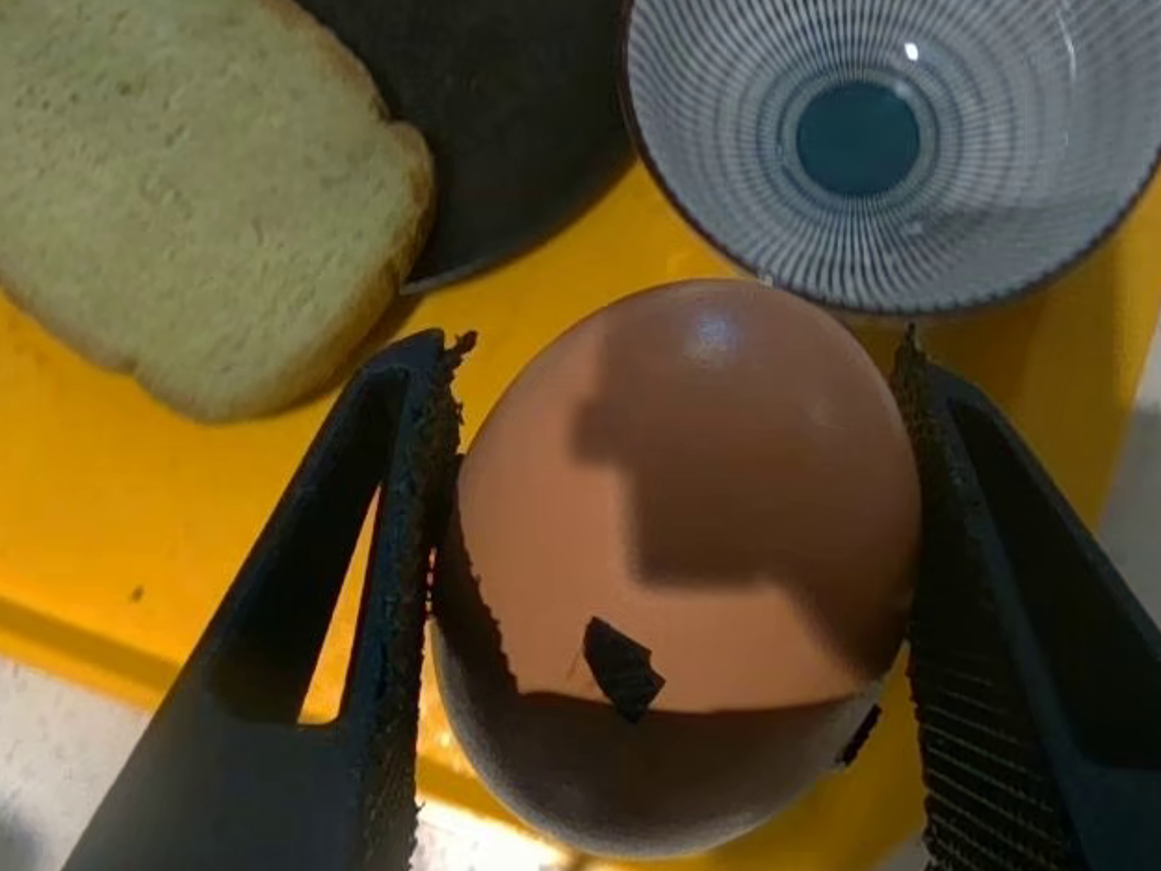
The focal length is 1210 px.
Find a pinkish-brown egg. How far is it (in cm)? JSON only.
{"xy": [684, 563], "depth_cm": 9.5}
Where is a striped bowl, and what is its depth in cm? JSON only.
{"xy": [900, 51], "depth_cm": 28.0}
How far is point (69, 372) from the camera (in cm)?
32.1
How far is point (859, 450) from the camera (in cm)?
10.0
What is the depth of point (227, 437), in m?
0.314
